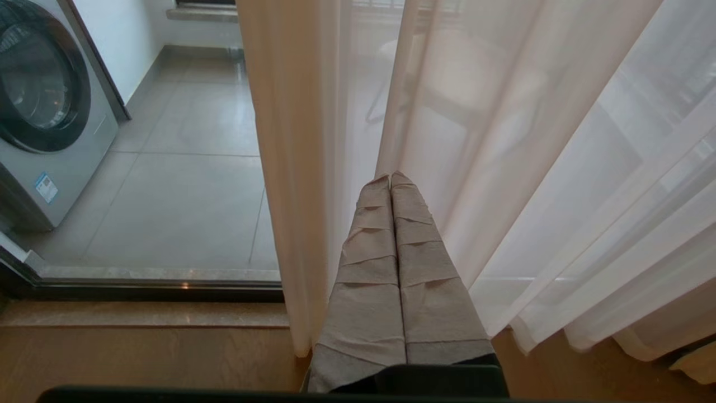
How far away from the viewer does the spot at pixel 633,313 sit?
(A) 3.27 meters
(B) 1.89 meters
(C) 0.63 meters
(D) 1.10 meters
(D)

What depth does the camera see the spot at pixel 142,64 at?
(A) 7.92 meters
(B) 0.83 meters
(C) 1.76 meters
(D) 3.73 meters
(C)

Seen from the camera, which is farther off, the spot at pixel 111,242 or the spot at pixel 257,385?
(A) the spot at pixel 257,385
(B) the spot at pixel 111,242
(B)

How much farther into the scene does the spot at pixel 240,239 lie than the spot at pixel 302,106?
(A) 1.90 meters
(B) 0.92 meters
(C) 0.22 meters
(D) 0.45 meters
(B)

